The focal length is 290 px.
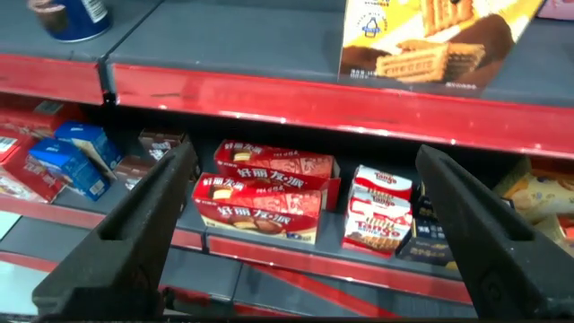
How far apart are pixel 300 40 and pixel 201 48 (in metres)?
0.10

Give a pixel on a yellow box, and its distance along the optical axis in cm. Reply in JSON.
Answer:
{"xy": [430, 36], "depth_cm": 20.8}

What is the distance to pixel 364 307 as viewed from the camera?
2.893 feet

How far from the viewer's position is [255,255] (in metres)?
0.62

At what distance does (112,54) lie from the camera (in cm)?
29.6

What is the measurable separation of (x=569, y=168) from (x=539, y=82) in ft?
1.21

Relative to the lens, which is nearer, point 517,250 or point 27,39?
point 517,250

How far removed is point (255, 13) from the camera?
343 mm

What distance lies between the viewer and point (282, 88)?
0.874 ft

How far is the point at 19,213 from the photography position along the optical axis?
724 mm

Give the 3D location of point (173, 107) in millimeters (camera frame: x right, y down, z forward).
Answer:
(-114, -55, 298)

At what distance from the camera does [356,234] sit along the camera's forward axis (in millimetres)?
536

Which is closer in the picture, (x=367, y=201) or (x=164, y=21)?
(x=164, y=21)

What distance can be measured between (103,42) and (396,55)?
0.30 metres

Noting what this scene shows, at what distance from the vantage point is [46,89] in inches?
12.67

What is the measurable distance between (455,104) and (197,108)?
0.769 ft

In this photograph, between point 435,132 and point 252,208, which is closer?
point 435,132

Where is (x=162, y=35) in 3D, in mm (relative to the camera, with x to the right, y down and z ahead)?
(-134, -138, 317)
